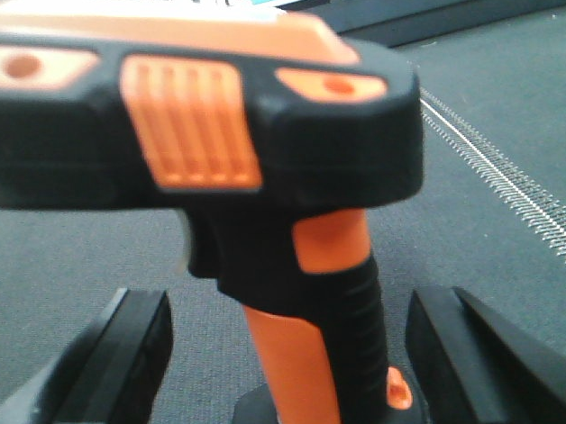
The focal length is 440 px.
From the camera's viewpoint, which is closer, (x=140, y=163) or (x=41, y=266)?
(x=140, y=163)

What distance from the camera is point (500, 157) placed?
14.05 inches

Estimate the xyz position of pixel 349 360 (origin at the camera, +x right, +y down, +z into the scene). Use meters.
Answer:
(0.020, 0.046, 0.139)

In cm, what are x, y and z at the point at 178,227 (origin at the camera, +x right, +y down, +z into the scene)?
(-8.8, 1.3, 37.6)

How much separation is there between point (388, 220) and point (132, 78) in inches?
10.28

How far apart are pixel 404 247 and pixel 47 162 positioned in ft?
0.80

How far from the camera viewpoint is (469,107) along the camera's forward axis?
17.53 inches

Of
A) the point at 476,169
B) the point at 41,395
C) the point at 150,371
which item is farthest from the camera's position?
the point at 476,169

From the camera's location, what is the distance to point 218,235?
4.61 inches

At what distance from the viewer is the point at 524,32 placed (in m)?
0.60

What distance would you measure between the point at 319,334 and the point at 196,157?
0.07m

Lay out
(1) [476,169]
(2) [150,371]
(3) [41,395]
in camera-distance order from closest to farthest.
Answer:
(3) [41,395]
(2) [150,371]
(1) [476,169]

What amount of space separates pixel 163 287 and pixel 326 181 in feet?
0.81

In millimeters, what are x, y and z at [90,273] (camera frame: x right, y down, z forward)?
(-148, 47, 346)

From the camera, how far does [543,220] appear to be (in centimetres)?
28.4

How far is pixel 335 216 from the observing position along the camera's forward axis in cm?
11.5

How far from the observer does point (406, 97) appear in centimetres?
8.9

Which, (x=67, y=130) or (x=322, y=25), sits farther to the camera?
(x=322, y=25)

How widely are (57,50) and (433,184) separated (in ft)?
1.00

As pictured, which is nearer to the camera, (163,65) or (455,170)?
(163,65)

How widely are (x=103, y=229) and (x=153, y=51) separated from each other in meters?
0.34

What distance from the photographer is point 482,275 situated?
0.840 ft

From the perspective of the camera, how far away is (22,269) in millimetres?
372
